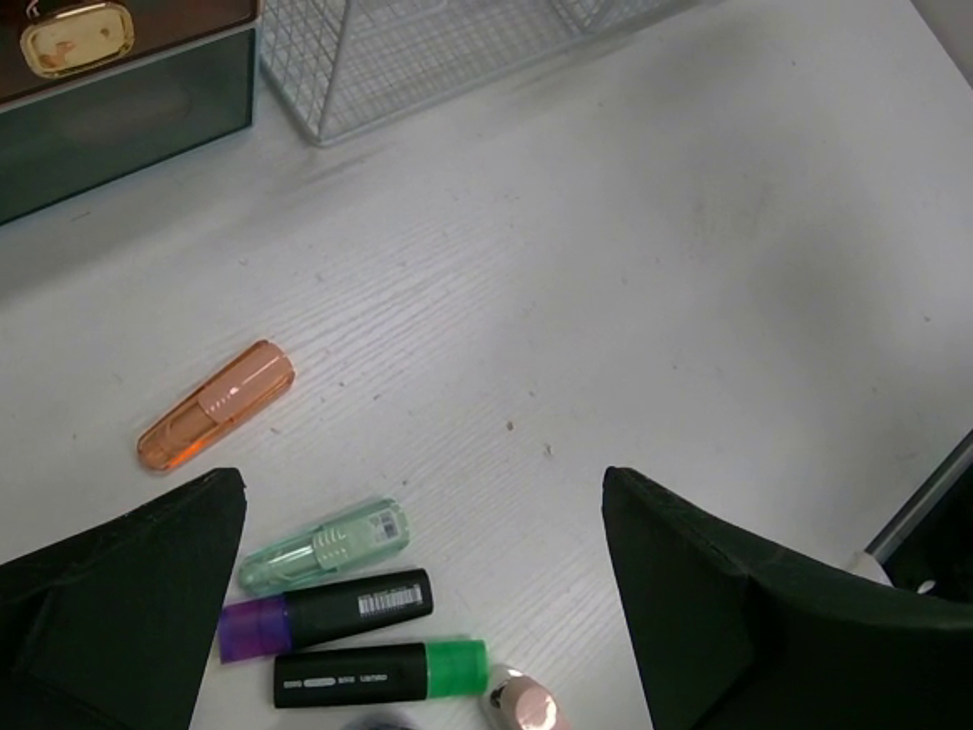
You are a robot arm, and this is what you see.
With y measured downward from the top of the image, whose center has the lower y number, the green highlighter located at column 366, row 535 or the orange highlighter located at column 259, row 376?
The orange highlighter.

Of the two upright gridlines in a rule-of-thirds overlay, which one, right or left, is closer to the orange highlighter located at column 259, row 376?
Left.

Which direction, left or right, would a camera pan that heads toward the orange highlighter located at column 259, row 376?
Left.

